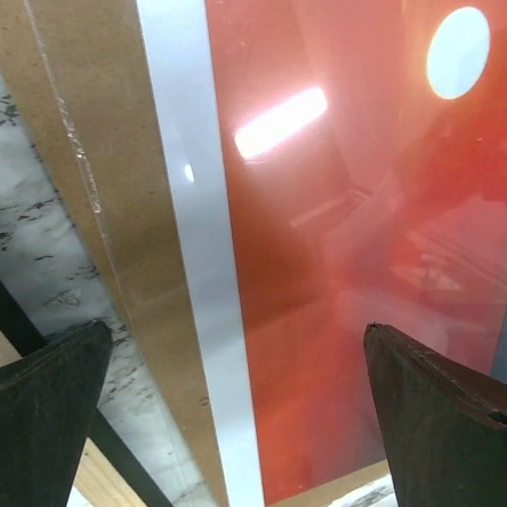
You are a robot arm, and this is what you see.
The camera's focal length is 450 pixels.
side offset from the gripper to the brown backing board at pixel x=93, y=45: 3.3 cm to the left
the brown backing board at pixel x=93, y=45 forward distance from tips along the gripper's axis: 3.1 cm
